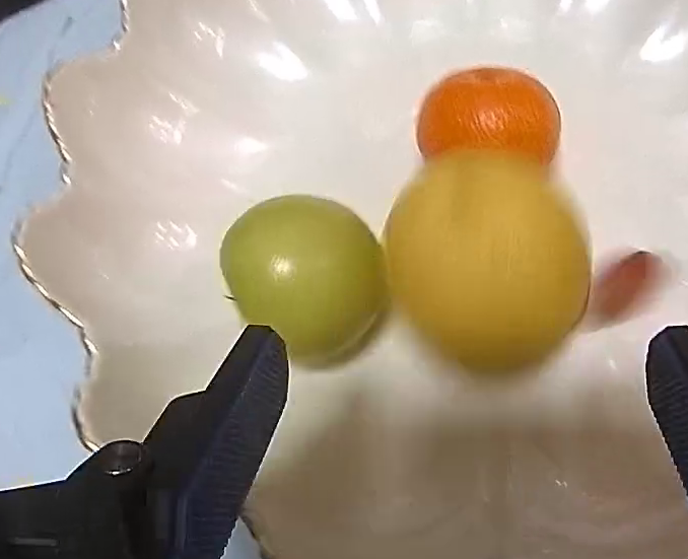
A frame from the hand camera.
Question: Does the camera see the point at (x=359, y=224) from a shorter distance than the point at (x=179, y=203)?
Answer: yep

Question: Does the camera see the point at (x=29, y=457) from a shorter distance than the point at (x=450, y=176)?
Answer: nope

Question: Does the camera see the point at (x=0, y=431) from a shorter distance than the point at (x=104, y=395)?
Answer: nope

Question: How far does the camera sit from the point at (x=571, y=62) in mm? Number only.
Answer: 228

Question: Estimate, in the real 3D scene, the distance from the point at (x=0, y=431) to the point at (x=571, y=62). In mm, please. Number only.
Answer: 272

